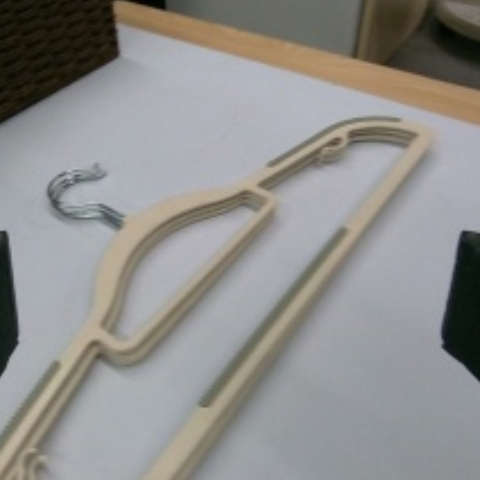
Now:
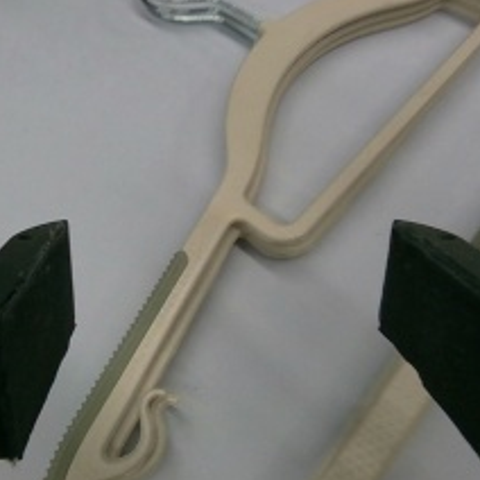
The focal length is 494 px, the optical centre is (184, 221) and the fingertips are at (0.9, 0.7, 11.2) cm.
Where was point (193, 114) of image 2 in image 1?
[78, 276]
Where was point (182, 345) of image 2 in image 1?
[54, 424]
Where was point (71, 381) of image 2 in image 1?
out of view
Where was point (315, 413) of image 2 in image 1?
[140, 464]
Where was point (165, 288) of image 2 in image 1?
[43, 383]
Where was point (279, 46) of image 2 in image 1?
[134, 231]
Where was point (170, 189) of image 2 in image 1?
[56, 324]
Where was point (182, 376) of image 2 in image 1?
[54, 447]
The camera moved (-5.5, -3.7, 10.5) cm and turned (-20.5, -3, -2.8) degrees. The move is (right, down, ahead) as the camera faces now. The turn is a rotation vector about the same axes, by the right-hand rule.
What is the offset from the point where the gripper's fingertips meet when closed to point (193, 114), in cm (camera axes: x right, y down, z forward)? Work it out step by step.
Match in image 1: (78, 276)
Lens distortion: small
With the camera's turn undone = (78, 276) rotated by (20.5, 3, 2.8) degrees = (104, 92)
Parallax in x = 104 - 193 = -89 px
Pixels from centre = 104 - 184 = -80 px
Depth = (focal length × move right - pixels from centre × move ahead) / parallax = (494 × (-5.5) - (-80) × 10.5) / (-89) = (-2717 - (-840)) / (-89) = -1877 / (-89) = 21.1 cm
Right of the camera = (x - centre x) × depth / focal length = (193 - 184) × 21.1 / 494 = 0.4 cm
Down from the camera = (y - centre y) × depth / focal length = (114 - 221) × 21.1 / 494 = -4.6 cm
Offset = (right, down, depth) - fingertips = (0.4, -4.6, 21.1) - (0.9, 0.7, 11.2) = (-0.5, -5.3, 9.9) cm
Would the fingertips close on that exact spot? no
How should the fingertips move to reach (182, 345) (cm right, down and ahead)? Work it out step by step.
Match in image 1: (54, 424)
Lens distortion: small
With the camera's turn undone = (54, 424) rotated by (20.5, 3, 2.8) degrees = (85, 230)
Parallax in y = 230 - 345 = -115 px
Pixels from centre = 230 - 221 = 9 px
Depth = (focal length × move down - pixels from centre × move ahead) / parallax = (494 × (-3.7) - 9 × 10.5) / (-115) = (-1827.8 - 94.5) / (-115) = -1922.3 / (-115) = 16.7 cm
Right of the camera = (x - centre x) × depth / focal length = (182 - 184) × 16.7 / 494 = -0.1 cm
Down from the camera = (y - centre y) × depth / focal length = (345 - 221) × 16.7 / 494 = 4.2 cm
Offset = (right, down, depth) - fingertips = (-0.1, 4.2, 16.7) - (0.9, 0.7, 11.2) = (-1.0, 3.5, 5.5) cm
Would the fingertips close on that exact spot? no
